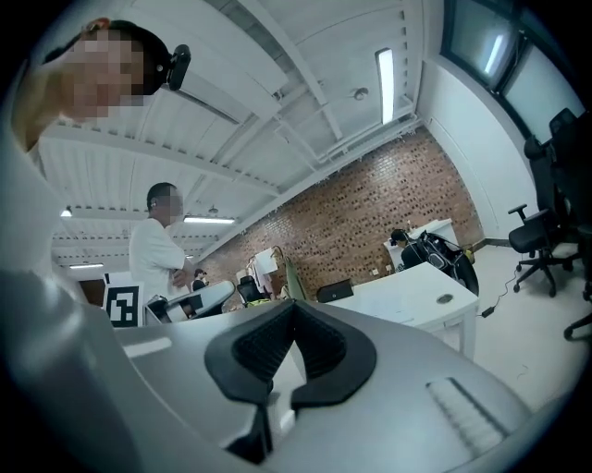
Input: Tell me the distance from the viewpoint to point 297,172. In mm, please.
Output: The depth is 2883 millimeters.
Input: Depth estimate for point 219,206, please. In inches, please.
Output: Approximately 116.9 inches.
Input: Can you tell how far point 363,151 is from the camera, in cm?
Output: That's 218.5 centimeters.
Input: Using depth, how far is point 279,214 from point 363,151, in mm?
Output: Roughly 2169 millimeters in a straight line.
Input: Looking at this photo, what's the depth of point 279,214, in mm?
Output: It's about 3172 millimeters away.
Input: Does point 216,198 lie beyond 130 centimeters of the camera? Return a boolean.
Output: true
